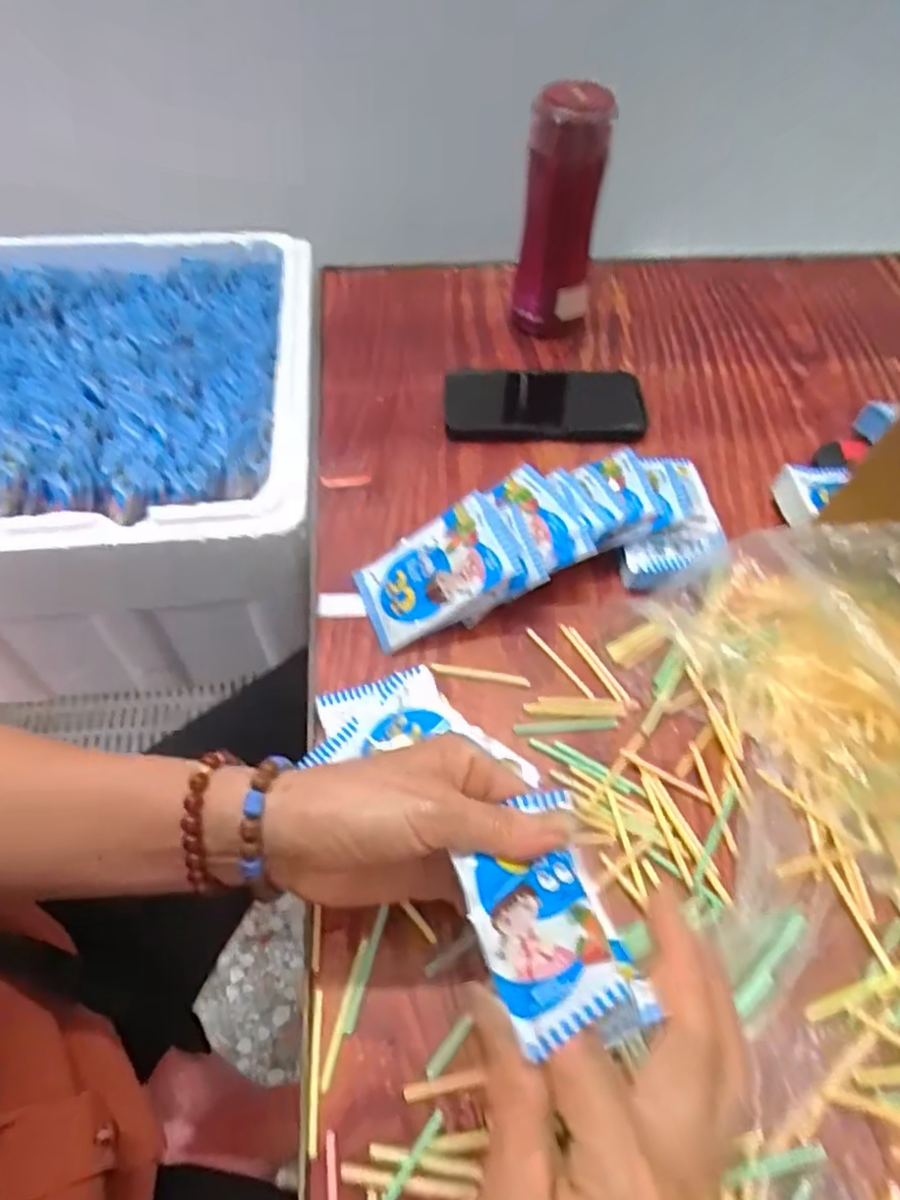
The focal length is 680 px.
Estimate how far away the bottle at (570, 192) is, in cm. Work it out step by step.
Edges: (578, 80), (547, 336)
Actual span: about 22.7 cm
Apparent span = sqrt((578 - 547)^2 + (336 - 80)^2) = 258 px
Depth = focal length * actual span / apparent span = 680 * 22.7 / 258 = 59.8 cm
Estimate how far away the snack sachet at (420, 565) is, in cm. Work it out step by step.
Edges: (370, 625), (509, 532)
Actual span: about 10.9 cm
Apparent span = sqrt((509 - 370)^2 + (625 - 532)^2) = 167 px
Depth = focal length * actual span / apparent span = 680 * 10.9 / 167 = 44.4 cm
